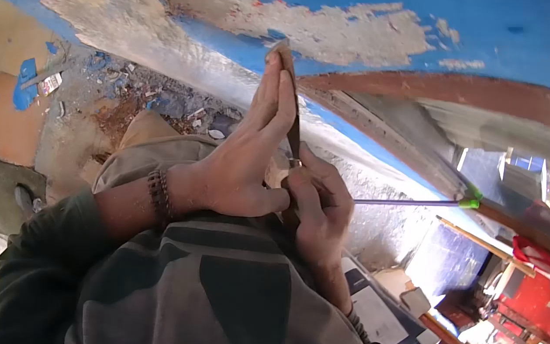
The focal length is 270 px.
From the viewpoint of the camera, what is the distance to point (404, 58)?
16.0 cm

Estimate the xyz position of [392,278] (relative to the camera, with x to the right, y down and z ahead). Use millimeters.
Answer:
(924, 812, 1836)

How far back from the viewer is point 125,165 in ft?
1.228

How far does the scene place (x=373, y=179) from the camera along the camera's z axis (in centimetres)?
157.1

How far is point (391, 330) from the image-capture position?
39.46 inches

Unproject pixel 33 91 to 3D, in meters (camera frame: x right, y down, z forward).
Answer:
(-1.062, -0.379, 0.792)

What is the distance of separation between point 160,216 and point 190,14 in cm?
20.7

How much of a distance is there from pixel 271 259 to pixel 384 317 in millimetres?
1174

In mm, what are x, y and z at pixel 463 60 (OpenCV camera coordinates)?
(109, -66, 118)

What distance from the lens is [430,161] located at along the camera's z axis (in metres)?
0.538

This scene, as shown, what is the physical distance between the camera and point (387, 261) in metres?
1.929

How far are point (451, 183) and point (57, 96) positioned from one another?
1.472 meters

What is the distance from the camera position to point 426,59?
0.474 ft

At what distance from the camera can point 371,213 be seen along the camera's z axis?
1.660 m

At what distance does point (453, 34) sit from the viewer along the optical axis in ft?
0.338
